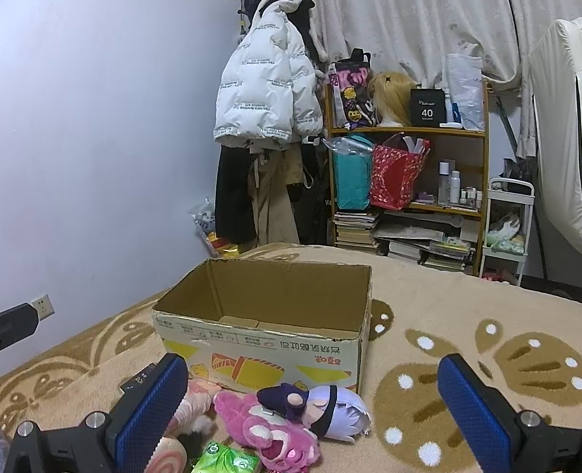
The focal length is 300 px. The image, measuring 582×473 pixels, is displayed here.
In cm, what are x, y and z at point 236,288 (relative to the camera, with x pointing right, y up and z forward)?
(-8.2, -7.6, 43.5)

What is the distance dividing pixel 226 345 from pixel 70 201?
1.120m

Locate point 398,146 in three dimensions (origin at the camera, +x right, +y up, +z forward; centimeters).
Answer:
(41.3, 36.1, 107.1)

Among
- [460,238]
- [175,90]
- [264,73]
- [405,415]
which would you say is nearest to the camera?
[405,415]

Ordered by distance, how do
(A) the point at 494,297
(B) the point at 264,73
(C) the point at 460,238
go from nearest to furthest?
(A) the point at 494,297 → (B) the point at 264,73 → (C) the point at 460,238

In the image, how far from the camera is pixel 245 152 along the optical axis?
1.269 meters

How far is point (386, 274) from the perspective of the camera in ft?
1.894

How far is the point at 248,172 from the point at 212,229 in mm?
318

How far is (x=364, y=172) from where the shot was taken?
1.174 metres

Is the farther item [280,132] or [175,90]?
[175,90]

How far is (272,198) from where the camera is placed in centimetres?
136.4

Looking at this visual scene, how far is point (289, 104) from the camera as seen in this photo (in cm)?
105.4

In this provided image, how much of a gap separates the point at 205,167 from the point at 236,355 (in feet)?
4.310

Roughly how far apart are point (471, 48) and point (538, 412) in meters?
1.301

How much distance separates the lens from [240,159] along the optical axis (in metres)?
1.275

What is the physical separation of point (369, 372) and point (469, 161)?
1196 millimetres

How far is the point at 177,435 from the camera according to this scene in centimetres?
23.3

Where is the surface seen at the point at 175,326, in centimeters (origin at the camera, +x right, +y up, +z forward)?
(-13.0, -9.7, 30.1)

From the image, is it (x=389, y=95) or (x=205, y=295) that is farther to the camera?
(x=389, y=95)

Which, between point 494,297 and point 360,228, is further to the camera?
point 360,228

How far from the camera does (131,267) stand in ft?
3.998

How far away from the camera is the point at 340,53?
126.5 cm

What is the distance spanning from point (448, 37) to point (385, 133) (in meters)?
0.585
